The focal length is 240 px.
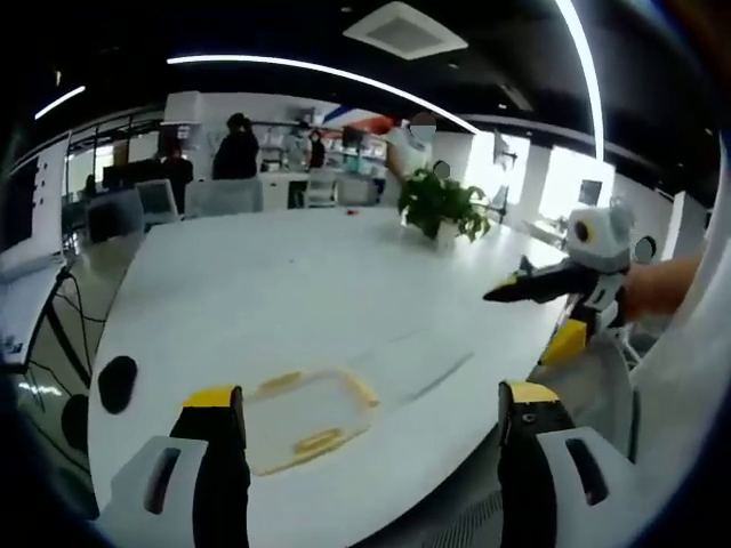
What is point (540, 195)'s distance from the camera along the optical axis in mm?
4330

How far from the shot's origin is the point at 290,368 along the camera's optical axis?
0.32m

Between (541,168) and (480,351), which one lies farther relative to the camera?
(541,168)

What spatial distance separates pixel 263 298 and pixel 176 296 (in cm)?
21.0

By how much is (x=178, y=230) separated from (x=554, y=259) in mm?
1965

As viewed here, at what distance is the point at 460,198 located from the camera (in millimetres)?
826

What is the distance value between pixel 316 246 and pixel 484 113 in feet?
17.96

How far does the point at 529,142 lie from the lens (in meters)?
4.20

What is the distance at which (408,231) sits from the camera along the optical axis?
109.1cm

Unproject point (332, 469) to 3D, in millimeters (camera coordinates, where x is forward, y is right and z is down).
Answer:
(197, -42, 211)

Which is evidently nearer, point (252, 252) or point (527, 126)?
point (252, 252)

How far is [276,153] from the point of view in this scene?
4.14 meters

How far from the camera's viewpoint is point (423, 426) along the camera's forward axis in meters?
0.26

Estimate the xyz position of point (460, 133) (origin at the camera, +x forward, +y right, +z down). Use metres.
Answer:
(5.109, 2.259, -3.612)

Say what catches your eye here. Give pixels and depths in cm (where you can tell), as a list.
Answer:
- white table [297, 284]: 53.1 cm
- clear plastic container [303, 418]
- black mouse [117, 384]
- potted plant [439, 206]: 81.1 cm

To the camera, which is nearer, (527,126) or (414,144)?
(414,144)

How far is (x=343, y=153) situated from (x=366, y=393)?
4.63 metres

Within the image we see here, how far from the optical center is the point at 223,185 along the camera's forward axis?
41.83 inches
